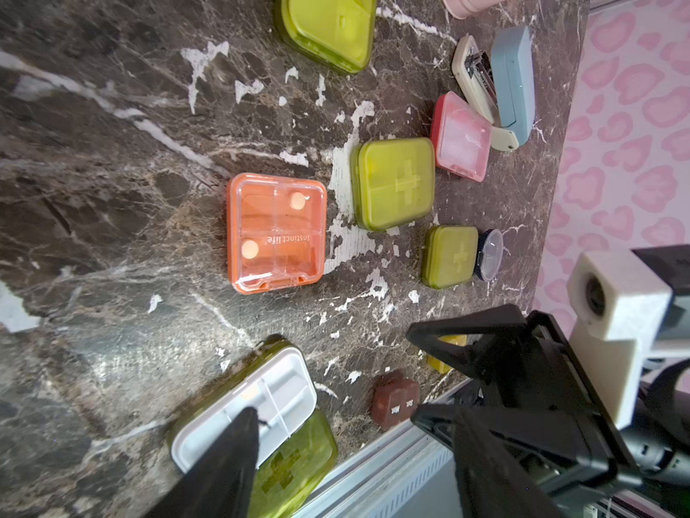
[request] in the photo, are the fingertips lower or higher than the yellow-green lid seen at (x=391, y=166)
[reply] Lower.
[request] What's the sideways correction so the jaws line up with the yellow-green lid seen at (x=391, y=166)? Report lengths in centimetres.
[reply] Right by 3.1 cm.
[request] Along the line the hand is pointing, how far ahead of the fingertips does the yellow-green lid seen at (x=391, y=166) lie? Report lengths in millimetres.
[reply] Approx. 189 mm.
